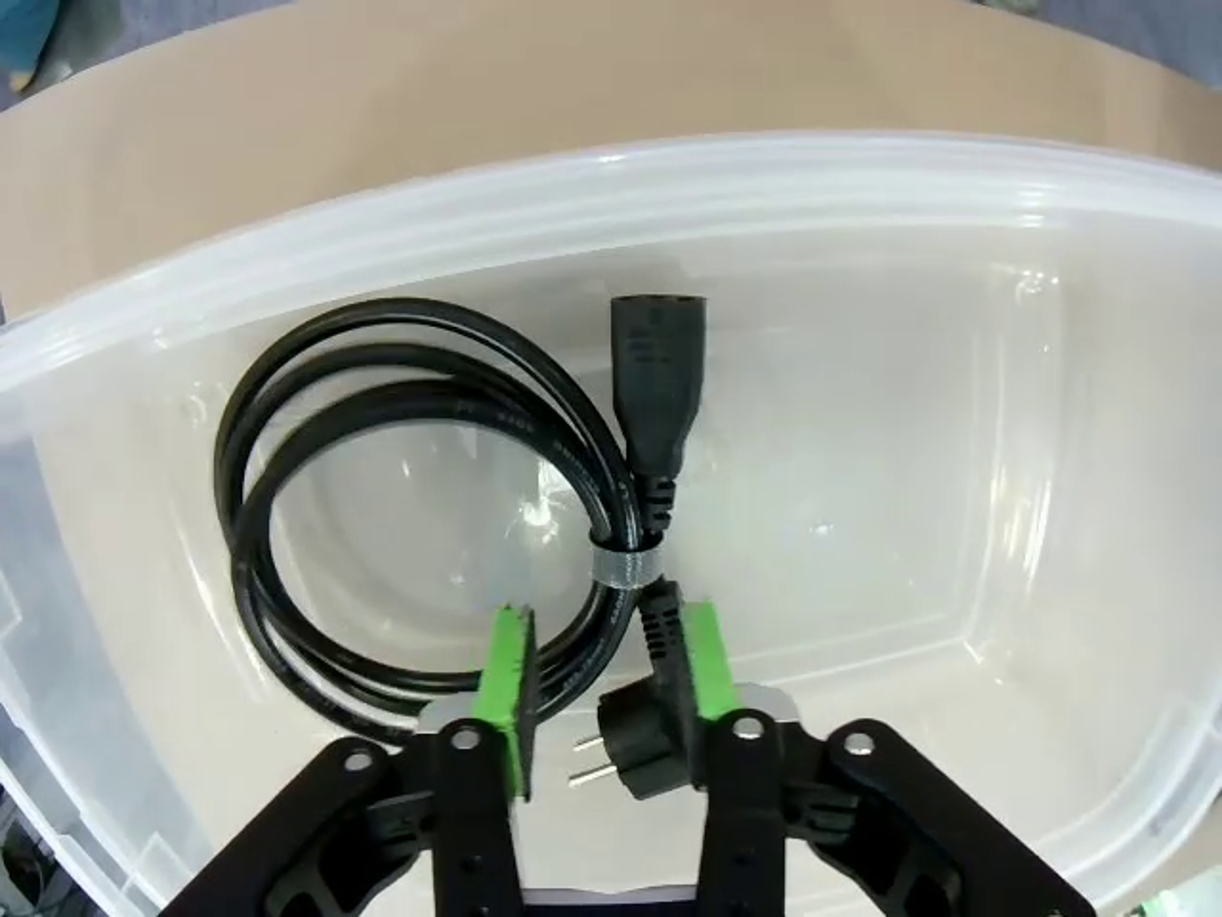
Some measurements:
**Question:** How far should the jaws open to grab the plug near (655, 329)? Tell me briefly.
**Answer:** Around 19 mm across.

**Question:** Guess how far the plug near (655, 329) is from the lens. Tell me briefly.
**Answer:** Depth: 158 mm.

